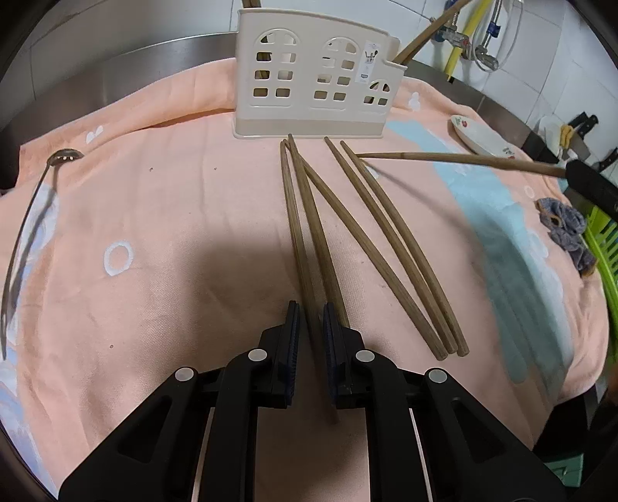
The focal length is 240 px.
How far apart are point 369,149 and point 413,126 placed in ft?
0.578

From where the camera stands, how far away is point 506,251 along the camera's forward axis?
0.195 meters

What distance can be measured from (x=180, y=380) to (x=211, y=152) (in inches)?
8.00

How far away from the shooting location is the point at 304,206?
0.176 metres

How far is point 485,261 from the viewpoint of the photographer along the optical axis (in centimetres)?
18.0

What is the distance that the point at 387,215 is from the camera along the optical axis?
0.620ft

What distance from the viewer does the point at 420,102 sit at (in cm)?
38.0

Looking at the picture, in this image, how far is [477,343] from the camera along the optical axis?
12.9 cm

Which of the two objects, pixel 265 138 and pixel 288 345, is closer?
pixel 288 345

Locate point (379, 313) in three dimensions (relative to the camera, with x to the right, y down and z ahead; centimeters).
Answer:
(4.0, 3.8, 13.4)

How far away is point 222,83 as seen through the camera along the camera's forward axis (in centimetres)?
23.1

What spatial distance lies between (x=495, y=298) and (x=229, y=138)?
0.298 m

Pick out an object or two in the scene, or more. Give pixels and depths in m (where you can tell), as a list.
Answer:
- peach towel (174, 212): 0.152 m
- metal spoon (63, 155)
- green rack (606, 247)
- cream utensil holder (313, 89): 0.201 m
- small white dish (479, 139): 0.395 m
- grey cloth (564, 224)

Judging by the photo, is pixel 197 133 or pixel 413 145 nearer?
pixel 197 133

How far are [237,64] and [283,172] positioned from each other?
121mm

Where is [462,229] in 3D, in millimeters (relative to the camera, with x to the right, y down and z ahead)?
(148, -20, 199)

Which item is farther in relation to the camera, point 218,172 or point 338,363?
point 218,172

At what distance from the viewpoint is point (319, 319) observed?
4.97 inches
